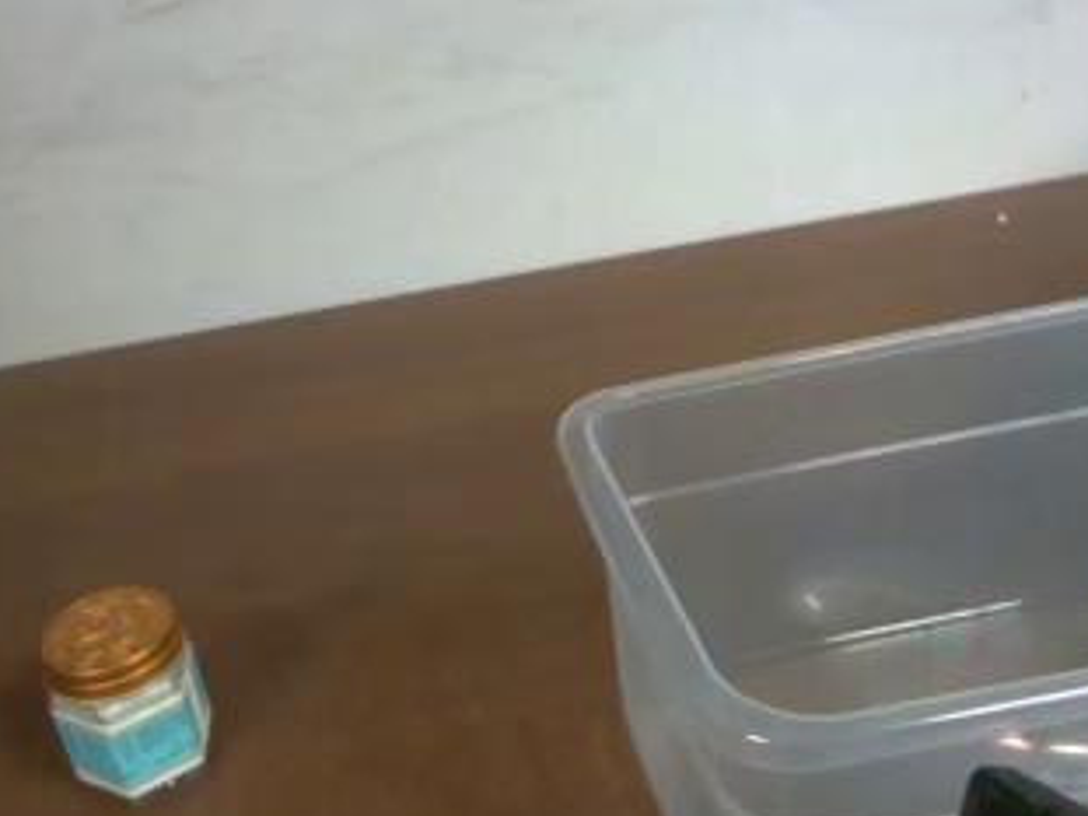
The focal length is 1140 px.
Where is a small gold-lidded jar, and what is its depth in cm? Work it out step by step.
Pixel: (131, 705)
Opposite edges: (94, 597), (157, 787)
Size in the image = √((157 - 94)² + (787 - 597)²) = 200 px
Real size ≈ 5.7 cm
Depth = focal length × real size / size in the image = 1140 × 5.7 / 200 = 32.5 cm
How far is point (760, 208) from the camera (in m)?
0.63
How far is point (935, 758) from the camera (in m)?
0.20
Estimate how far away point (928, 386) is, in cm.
30.9
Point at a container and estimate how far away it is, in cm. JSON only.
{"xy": [960, 530], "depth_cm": 33.3}
